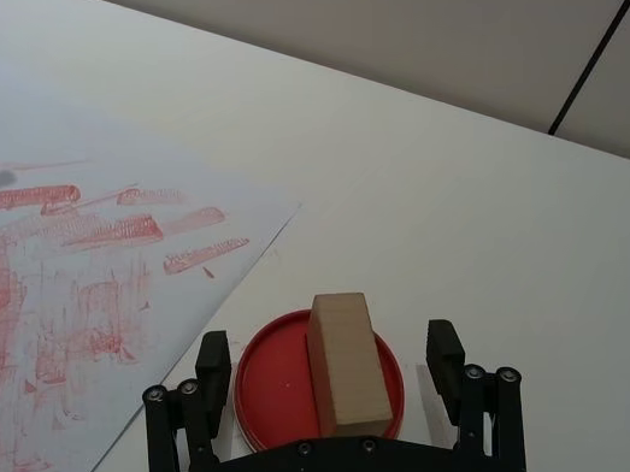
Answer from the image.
Query: What is the distance between the camera and the stamp at <346, 361>? Give it in millimeters. No need to be exact. Answer in JSON.
Result: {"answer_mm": 153}
Query: Distance from the paper at <53, 289> to the spot at pixel <481, 393>? Give it in millimeters. No need to be exact. Answer in JSON.
Result: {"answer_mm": 172}
Query: Looking at this photo, is the spot at pixel <520, 18> farther from the camera than the paper at <53, 289>? Answer in JSON.
Result: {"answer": true}
Query: What's the length of the vector from the spot at pixel <86, 70> to the stamp at <346, 361>? Give it in millimeters. No need to be exact. Answer in JSON.
Result: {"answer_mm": 268}
Query: What depth does the camera see the spot at pixel <481, 393> at? Give it in millimeters. No need to be exact. Answer in JSON.
Result: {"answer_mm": 149}
Query: What depth does the camera see the spot at pixel <589, 452> at? Give it in millimeters. No need to be exact. Answer in JSON.
Result: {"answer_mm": 187}
Query: What distance is the spot at pixel <86, 70> from the camera at? Give it in millimeters. No need to be exact. Answer in JSON.
Result: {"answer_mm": 307}
